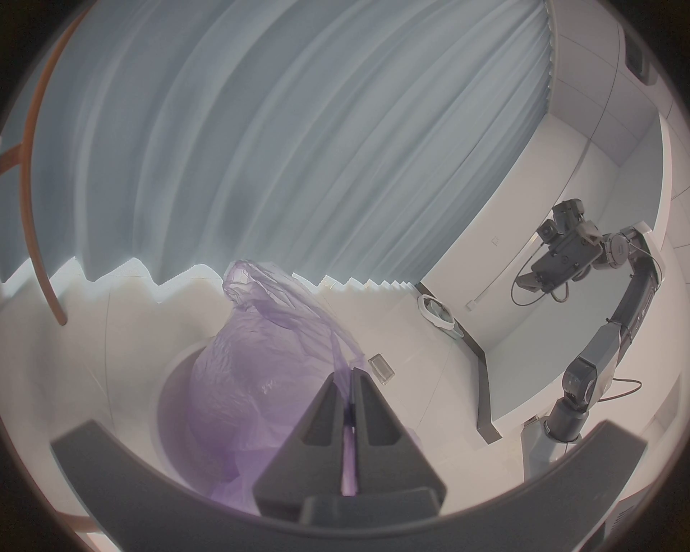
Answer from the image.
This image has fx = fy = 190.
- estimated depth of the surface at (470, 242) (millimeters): 1685
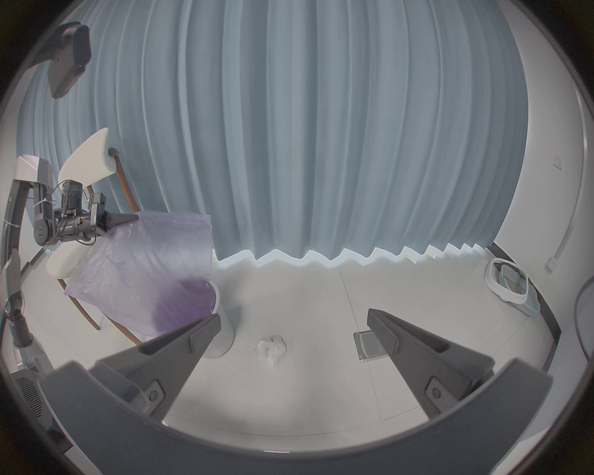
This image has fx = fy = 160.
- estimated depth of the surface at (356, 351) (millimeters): 487
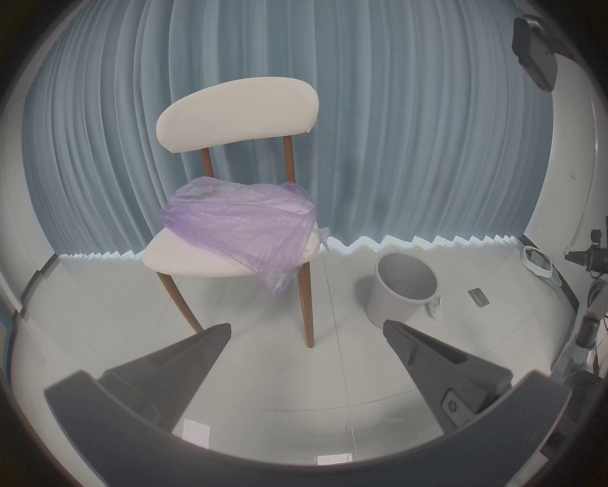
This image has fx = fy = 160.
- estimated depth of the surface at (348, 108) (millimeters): 562
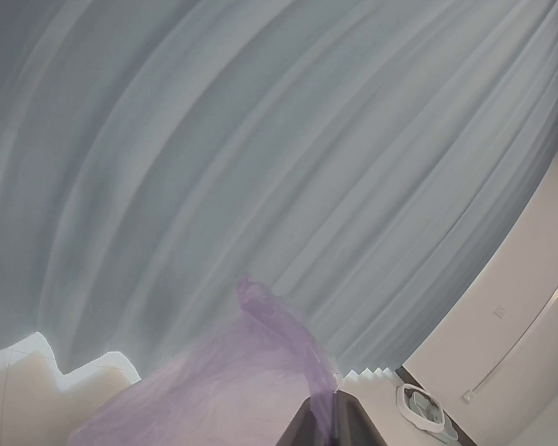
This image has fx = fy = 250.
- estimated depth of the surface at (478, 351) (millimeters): 1275
